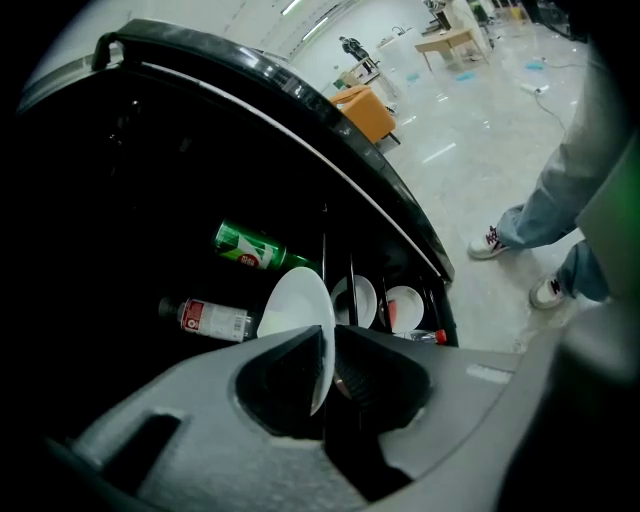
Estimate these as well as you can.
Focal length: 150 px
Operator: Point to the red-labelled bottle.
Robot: (213, 318)
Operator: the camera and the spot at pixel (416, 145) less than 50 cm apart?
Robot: No.
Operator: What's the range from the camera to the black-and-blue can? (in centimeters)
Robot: Can't see any black-and-blue can.
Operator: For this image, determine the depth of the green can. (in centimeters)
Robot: 21.6 cm.
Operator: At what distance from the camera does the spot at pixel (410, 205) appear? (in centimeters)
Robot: 24.0 cm.
